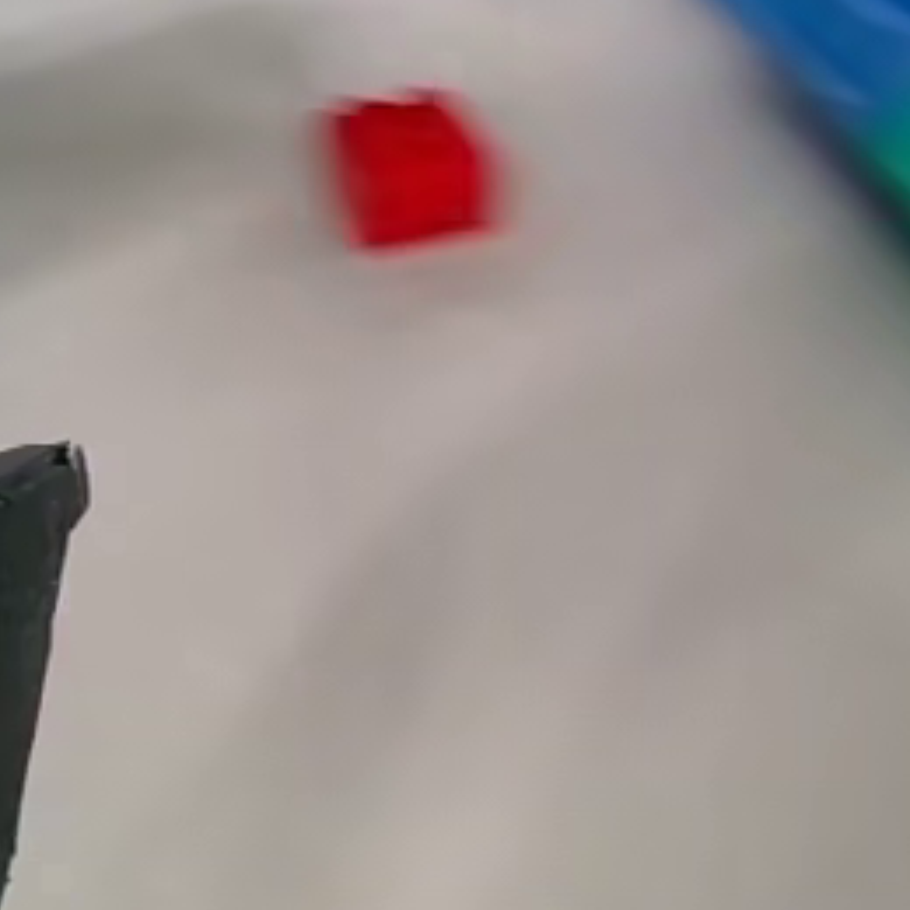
- What would you say the width of the red block at pixel (414, 169) is?
- Approximately 3.2 cm
